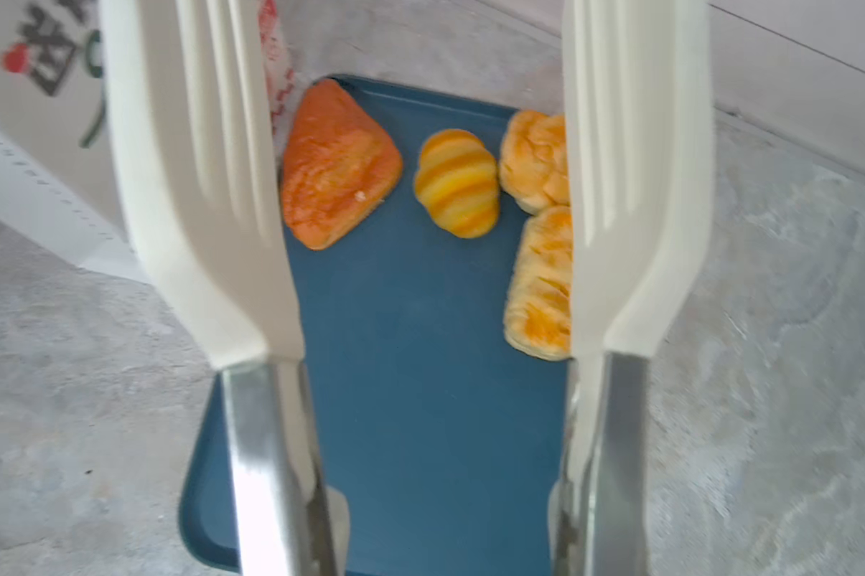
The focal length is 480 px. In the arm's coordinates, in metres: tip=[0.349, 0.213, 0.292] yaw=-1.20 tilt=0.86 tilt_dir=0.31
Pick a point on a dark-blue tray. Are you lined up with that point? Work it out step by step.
Dark-blue tray: at (436, 409)
Going straight down, the gripper lands at: (412, 509)
Gap right in the picture: about 0.016 m
Gap up in the picture: about 0.064 m
Picture right, in the arm's axes = (cos(yaw), sin(yaw)) = (cos(-1.20), sin(-1.20)) = (0.362, -0.932)
Picture up, in the arm's axes = (-sin(yaw), cos(yaw)) = (0.932, 0.362)
Move = gap right * picture right + gap up * picture up = 0.016 * (0.362, -0.932) + 0.064 * (0.932, 0.362) = (0.065, 0.008) m
Target = tip + move = (0.349, 0.213) + (0.065, 0.008) = (0.414, 0.221) m
Length of the move = sqrt(0.065^2 + 0.008^2) = 0.065 m
Lined up (within 0.02 m)? 0.065 >= 0.02, so no
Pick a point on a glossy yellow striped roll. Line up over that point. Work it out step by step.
Glossy yellow striped roll: at (456, 176)
Going straight down, the gripper lands at: (412, 509)
Gap right in the picture: about 0.028 m
Gap up in the picture: about 0.222 m
Picture right, in the arm's axes = (cos(yaw), sin(yaw)) = (cos(-1.20), sin(-1.20)) = (0.362, -0.932)
Picture up, in the arm's axes = (-sin(yaw), cos(yaw)) = (0.932, 0.362)
Move = gap right * picture right + gap up * picture up = 0.028 * (0.362, -0.932) + 0.222 * (0.932, 0.362) = (0.217, 0.054) m
Target = tip + move = (0.349, 0.213) + (0.217, 0.054) = (0.566, 0.267) m
Length of the move = sqrt(0.217^2 + 0.054^2) = 0.224 m
Lined up before the move (within 0.02 m)? 0.224 >= 0.02, so no
